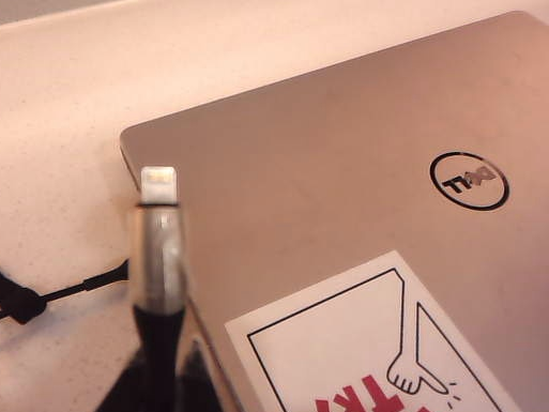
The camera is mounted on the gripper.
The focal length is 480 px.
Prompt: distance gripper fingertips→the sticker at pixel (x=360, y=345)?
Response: Roughly 13.3 centimetres.

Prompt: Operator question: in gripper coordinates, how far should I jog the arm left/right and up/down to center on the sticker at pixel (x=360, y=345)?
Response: Right 6.8 centimetres; down 8.5 centimetres.

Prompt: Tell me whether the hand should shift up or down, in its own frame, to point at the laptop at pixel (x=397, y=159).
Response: Down.

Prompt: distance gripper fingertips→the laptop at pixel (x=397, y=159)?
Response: Roughly 21.2 centimetres.

